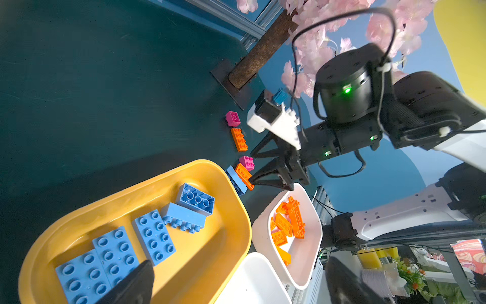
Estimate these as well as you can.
(1) Which one's nearer to the gripper jaws — the light-blue plastic brick at [191, 198] or the orange brick at [240, 143]?
a) the orange brick
b) the light-blue plastic brick
Solution: b
(2) Quick one: lateral offset from the jaws to the blue brick at [81, 276]?
a) 16.1 centimetres to the right
b) 16.1 centimetres to the left
Solution: b
(3) How far ahead along the tool axis is the blue brick at [81, 276] from the TCP?
a) 2.3 centimetres
b) 5.1 centimetres
Solution: b
(4) In its own camera frame, must the tool tip rise or drop to point straight at the blue brick at [81, 276]?
a) up
b) down
Solution: b
